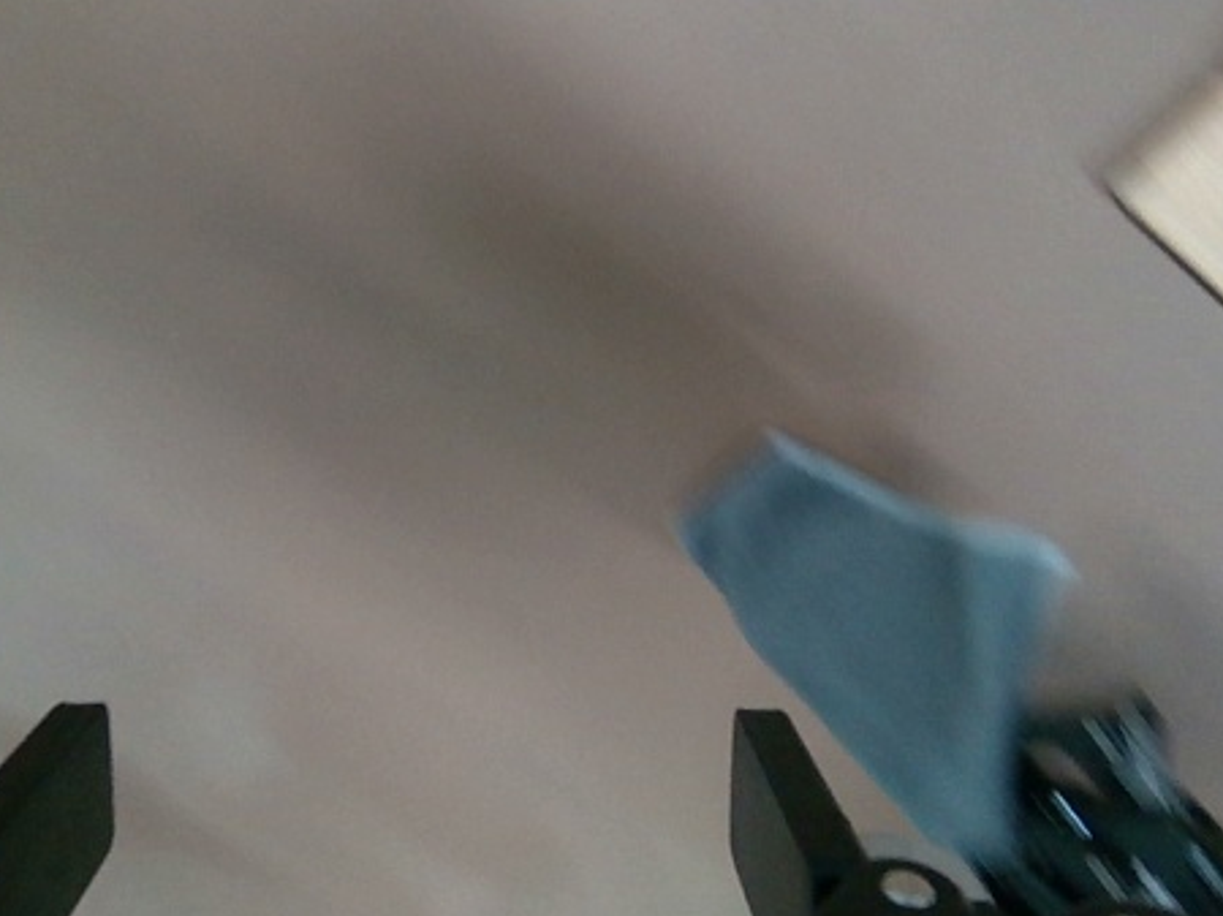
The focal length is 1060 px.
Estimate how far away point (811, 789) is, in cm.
12.5
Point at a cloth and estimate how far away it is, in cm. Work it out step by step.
Location: (903, 615)
Opposite edges: (767, 446), (1018, 722)
Size in the image = √((1018 − 767)² + (722 − 446)²) = 373 px
Actual size ≈ 16.5 cm
Depth = focal length × actual size ÷ size in the image = 1060 × 16.5 ÷ 373 = 46.9 cm
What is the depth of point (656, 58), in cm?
44.3
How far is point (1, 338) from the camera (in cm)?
52.5
